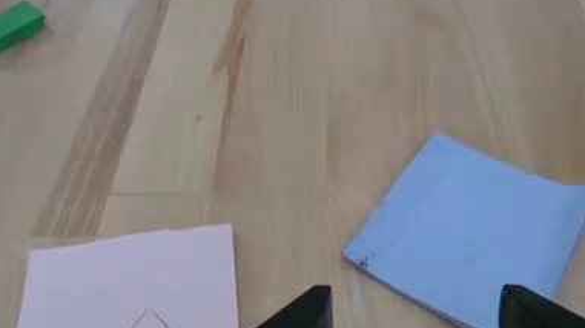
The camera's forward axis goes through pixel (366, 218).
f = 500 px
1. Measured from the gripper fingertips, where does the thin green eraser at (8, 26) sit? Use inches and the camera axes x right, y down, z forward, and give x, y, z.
(-8.0, -4.8, 6.1)
